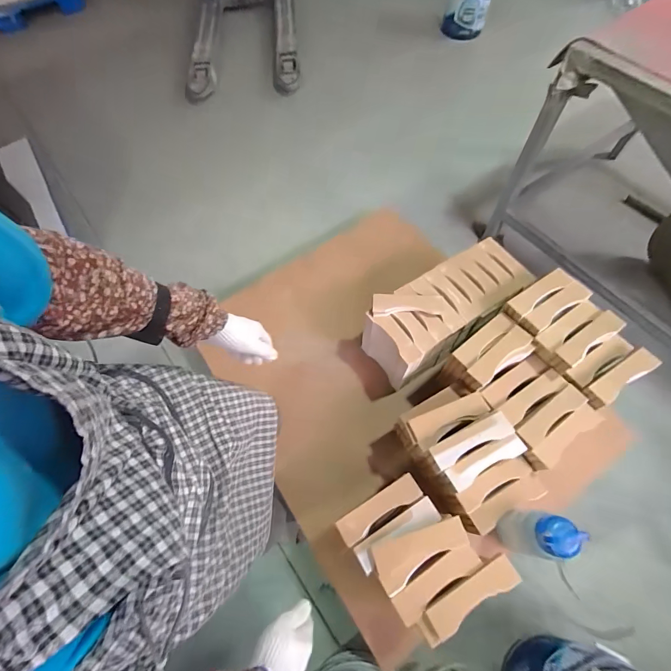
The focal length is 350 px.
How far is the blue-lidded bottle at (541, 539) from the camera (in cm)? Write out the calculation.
Edge pixels: (497, 522), (586, 542)
True size ≈ 21.1 cm
Size in the image = √((586 − 497)² + (542 − 522)²) = 91 px
Depth = focal length × true size / size in the image = 350 × 21.1 / 91 = 81.2 cm
